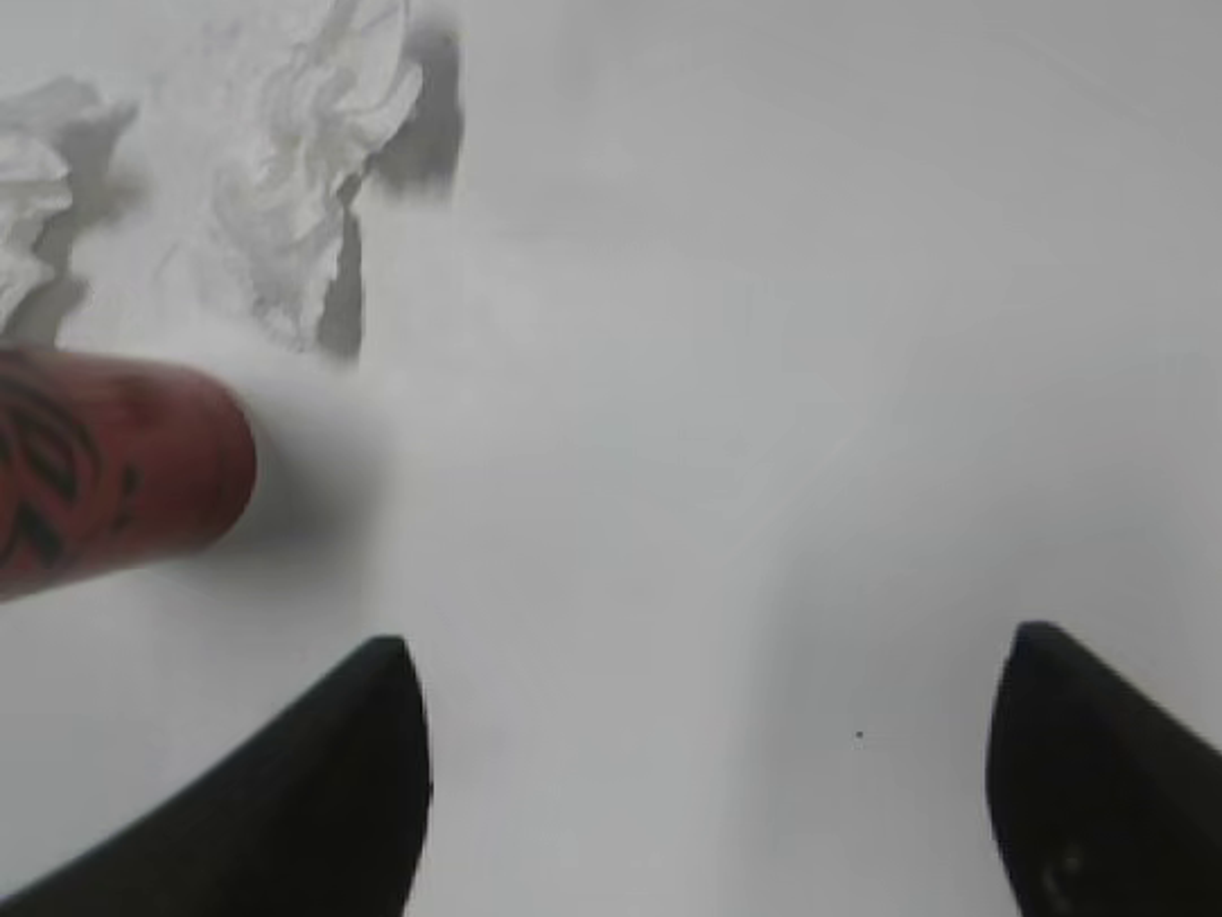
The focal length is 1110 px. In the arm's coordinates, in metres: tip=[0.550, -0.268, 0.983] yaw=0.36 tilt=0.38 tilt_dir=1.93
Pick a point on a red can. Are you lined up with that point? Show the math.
Red can: pixel (102, 475)
Where the gripper would land: (704, 552)
Gap right in the picture ~ -0.121 m
Gap up in the picture ~ 0.025 m
Picture right, in the arm's axes = (cos(yaw), sin(yaw)) = (cos(0.36), sin(0.36)) = (0.936, 0.352)
Picture up, in the arm's axes = (-sin(yaw), cos(yaw)) = (-0.352, 0.936)
Move = gap right * picture right + gap up * picture up = -0.121 * (0.936, 0.352) + 0.025 * (-0.352, 0.936) = (-0.122, -0.019) m
New position = tip + move = (0.550, -0.268) + (-0.122, -0.019) = (0.428, -0.287) m
Length of the move = sqrt((-0.122)**2 + (-0.019)**2) = 0.123 m
Lined up (within 0.02 m)? 0.123 >= 0.02, so no
